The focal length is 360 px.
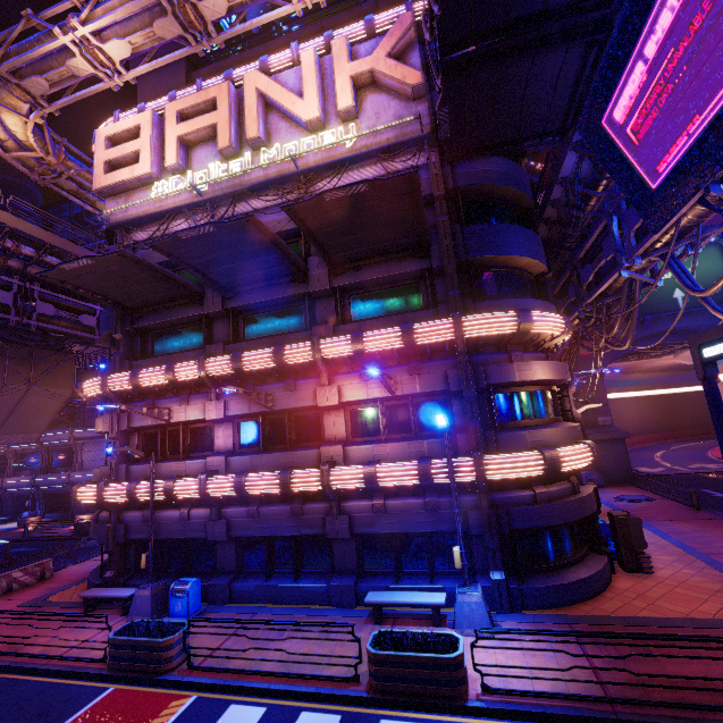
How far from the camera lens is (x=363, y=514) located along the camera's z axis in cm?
1295

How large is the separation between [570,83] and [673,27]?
380 centimetres

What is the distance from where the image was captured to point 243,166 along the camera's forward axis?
612 inches

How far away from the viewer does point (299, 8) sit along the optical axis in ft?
50.6

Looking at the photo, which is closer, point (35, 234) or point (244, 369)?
point (244, 369)

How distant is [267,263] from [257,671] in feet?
41.9

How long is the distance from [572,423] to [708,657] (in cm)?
736

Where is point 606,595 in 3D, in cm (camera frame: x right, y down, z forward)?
(785, 748, 1162)

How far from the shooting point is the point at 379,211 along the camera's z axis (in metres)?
11.6

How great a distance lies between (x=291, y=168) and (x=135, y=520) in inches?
636

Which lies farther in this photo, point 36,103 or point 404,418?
point 36,103

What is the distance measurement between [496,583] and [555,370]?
24.3 ft

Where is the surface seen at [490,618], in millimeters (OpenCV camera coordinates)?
(3681, 7300, 10342)

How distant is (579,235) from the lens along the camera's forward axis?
17771 millimetres

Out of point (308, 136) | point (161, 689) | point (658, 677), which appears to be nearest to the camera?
point (658, 677)

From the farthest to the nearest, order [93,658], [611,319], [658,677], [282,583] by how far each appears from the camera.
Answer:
1. [611,319]
2. [282,583]
3. [93,658]
4. [658,677]

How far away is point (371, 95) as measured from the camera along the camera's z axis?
14452 millimetres

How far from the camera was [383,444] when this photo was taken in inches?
518

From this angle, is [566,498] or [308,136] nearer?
[566,498]

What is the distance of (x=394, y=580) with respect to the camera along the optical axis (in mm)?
12565

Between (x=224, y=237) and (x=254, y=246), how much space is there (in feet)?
3.72

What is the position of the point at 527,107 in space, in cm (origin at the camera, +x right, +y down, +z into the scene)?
(540, -828, 1182)

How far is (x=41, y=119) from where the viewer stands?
1932 cm
